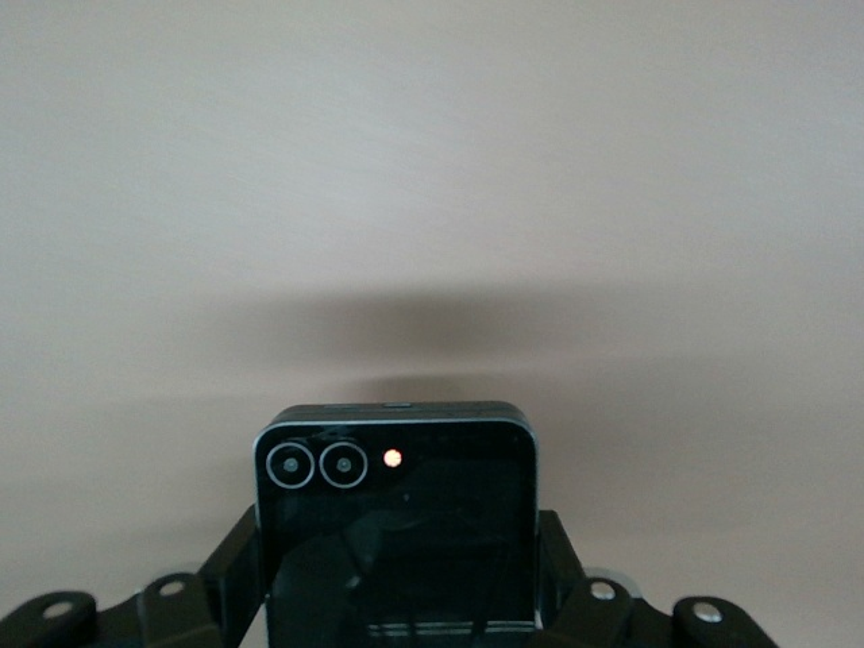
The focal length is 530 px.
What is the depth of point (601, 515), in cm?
24.5
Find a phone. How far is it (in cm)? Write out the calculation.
Pixel: (397, 506)
Endpoints: (259, 529), (536, 523)
Apparent size = √((536 − 259)² + (529 − 523)²) = 277 px
Real size ≈ 7.1 cm
Depth = focal length × real size / apparent size = 530 × 7.1 / 277 = 13.6 cm
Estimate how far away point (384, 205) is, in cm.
21.3
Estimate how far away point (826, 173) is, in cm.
22.5
